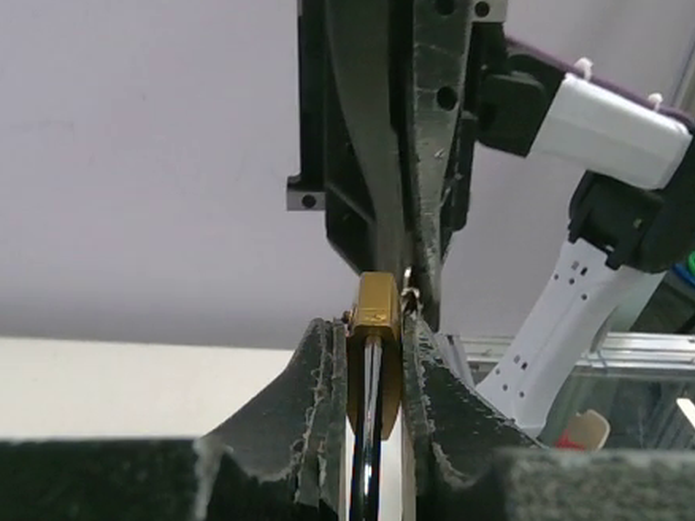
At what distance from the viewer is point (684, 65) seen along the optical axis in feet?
2.424

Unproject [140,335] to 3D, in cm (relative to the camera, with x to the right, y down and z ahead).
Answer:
(-29.8, 10.9, 91.3)

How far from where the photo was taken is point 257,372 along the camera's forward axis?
2.754 ft

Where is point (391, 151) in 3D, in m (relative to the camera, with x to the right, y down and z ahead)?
(0.015, -0.037, 0.210)

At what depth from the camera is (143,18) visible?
683 mm

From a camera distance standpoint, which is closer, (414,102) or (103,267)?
(414,102)

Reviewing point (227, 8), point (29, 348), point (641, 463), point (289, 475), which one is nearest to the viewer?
point (641, 463)

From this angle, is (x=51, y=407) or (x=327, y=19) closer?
(x=327, y=19)

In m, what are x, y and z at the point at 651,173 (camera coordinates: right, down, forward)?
(0.225, -0.064, 0.448)

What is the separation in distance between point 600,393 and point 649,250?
535 mm

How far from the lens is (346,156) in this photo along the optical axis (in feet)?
0.797

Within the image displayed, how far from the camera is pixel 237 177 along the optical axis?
2.591ft

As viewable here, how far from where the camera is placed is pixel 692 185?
17.91 inches

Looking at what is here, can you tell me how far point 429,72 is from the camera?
0.216 meters

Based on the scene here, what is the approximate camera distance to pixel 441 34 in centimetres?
21.6

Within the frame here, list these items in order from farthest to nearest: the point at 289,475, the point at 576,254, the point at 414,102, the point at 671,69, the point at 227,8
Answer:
1. the point at 671,69
2. the point at 227,8
3. the point at 576,254
4. the point at 414,102
5. the point at 289,475

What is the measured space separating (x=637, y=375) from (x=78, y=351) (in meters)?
0.810

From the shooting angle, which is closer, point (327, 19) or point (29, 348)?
point (327, 19)

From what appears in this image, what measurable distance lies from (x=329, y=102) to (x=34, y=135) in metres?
0.636

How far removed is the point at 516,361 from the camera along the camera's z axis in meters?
0.589

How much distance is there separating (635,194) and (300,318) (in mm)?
539

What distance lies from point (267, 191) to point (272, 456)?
74.8 cm

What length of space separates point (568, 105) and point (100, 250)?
65.3 centimetres
